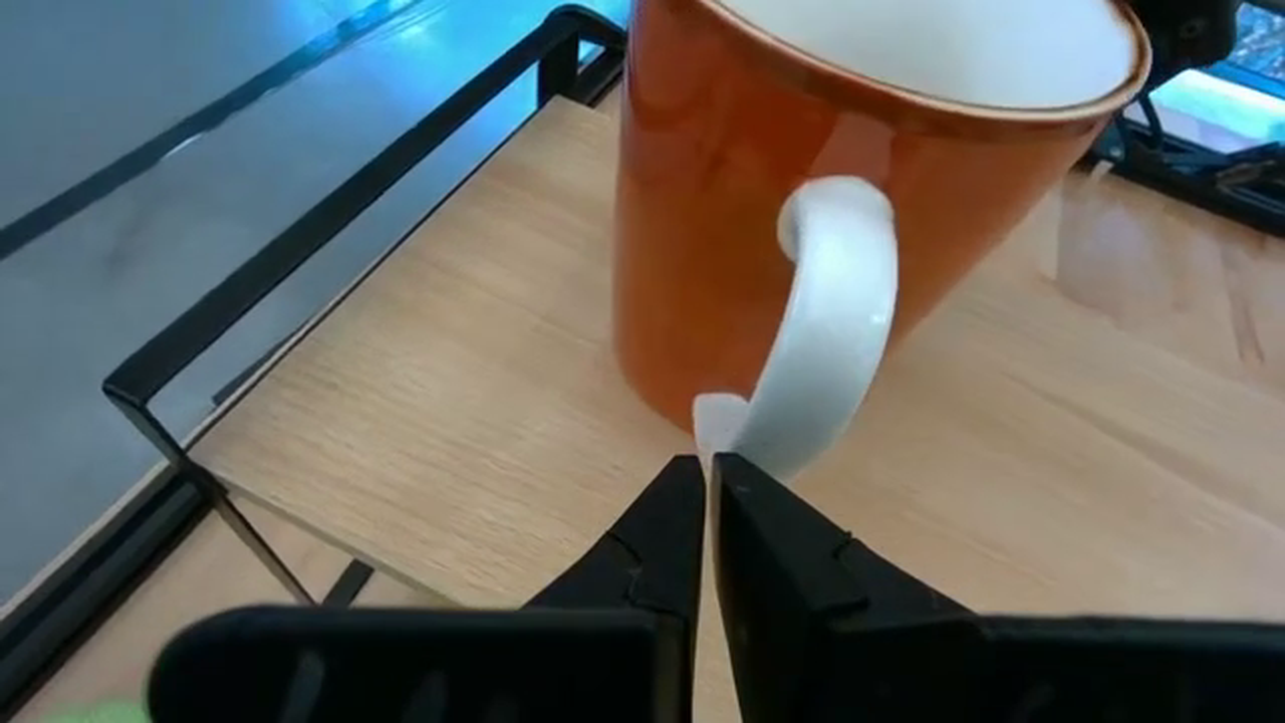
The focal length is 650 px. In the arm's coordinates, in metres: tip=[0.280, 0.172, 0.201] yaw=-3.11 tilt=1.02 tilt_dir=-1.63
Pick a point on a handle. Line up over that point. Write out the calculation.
Handle: at (778, 428)
Going straight down, the gripper lands at: (708, 481)
Gap right in the picture ≈ 0.006 m
Gap up in the picture ≈ -0.002 m
Picture right, in the arm's axes = (cos(yaw), sin(yaw)) = (cos(-3.11), sin(-3.11)) = (-1.000, -0.032)
Picture up, in the arm's axes = (-sin(yaw), cos(yaw)) = (0.032, -1.000)
Move = gap right * picture right + gap up * picture up = 0.006 * (-1.000, -0.032) + (-0.002) * (0.032, -1.000) = (-0.006, 0.002) m
Target = tip + move = (0.280, 0.172) + (-0.006, 0.002) = (0.274, 0.174) m
Distance to move = sqrt((-0.006)^2 + 0.002^2) = 0.006 m
Already lined up (within 0.02 m)? 0.006 < 0.02, so yes
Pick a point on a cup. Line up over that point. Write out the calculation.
Cup: at (854, 131)
Going straight down, the gripper lands at: (708, 481)
Gap right in the picture ≈ 0.013 m
Gap up in the picture ≈ 0.034 m
Picture right, in the arm's axes = (cos(yaw), sin(yaw)) = (cos(-3.11), sin(-3.11)) = (-1.000, -0.032)
Picture up, in the arm's axes = (-sin(yaw), cos(yaw)) = (0.032, -1.000)
Move = gap right * picture right + gap up * picture up = 0.013 * (-1.000, -0.032) + 0.034 * (0.032, -1.000) = (-0.012, -0.034) m
Target = tip + move = (0.280, 0.172) + (-0.012, -0.034) = (0.268, 0.138) m
Distance to move = sqrt((-0.012)^2 + (-0.034)^2) = 0.036 m
Already lined up (within 0.02 m)? 0.036 >= 0.02, so no
